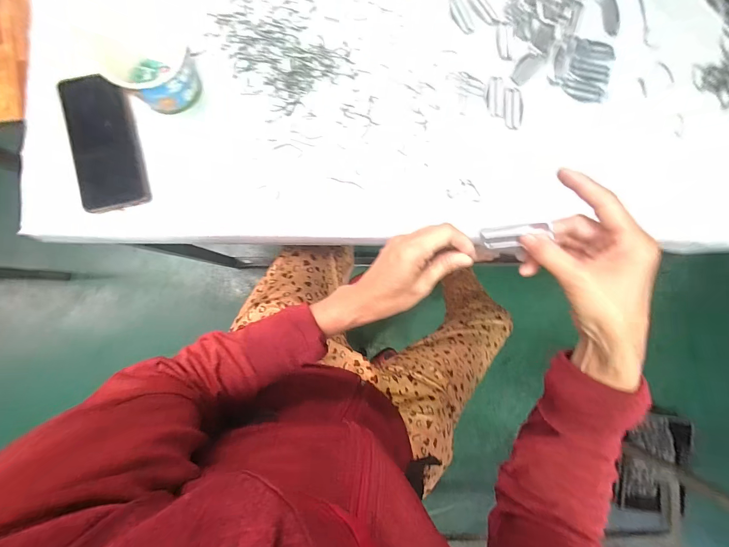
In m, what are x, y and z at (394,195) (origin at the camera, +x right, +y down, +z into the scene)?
(0.040, -0.104, 0.446)

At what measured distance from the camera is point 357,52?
45.0 cm

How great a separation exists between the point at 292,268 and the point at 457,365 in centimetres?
33.7

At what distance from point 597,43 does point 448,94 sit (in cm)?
22.8

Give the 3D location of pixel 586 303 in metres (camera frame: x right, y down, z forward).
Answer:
(0.167, 0.022, 0.253)

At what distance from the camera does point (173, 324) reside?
1.19 m

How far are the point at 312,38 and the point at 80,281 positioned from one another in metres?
1.21

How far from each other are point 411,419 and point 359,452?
8.66 inches

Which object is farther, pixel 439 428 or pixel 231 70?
pixel 439 428

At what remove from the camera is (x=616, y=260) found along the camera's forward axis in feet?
0.80

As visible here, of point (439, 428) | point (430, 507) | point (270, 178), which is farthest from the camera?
point (430, 507)

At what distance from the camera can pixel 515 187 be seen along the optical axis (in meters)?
0.45

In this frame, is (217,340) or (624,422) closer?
(624,422)

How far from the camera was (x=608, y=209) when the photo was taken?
0.25 m

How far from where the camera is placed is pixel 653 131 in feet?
1.59

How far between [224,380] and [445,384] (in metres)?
0.38

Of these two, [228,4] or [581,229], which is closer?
[581,229]

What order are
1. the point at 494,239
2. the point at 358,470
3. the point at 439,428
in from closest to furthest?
the point at 358,470 < the point at 494,239 < the point at 439,428

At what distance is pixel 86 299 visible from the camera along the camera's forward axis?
3.793ft

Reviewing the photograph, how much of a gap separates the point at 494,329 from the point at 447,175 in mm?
349

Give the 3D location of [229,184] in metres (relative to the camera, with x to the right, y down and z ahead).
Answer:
(-0.173, -0.114, 0.429)

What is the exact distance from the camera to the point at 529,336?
3.573ft

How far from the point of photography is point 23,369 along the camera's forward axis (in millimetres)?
1204
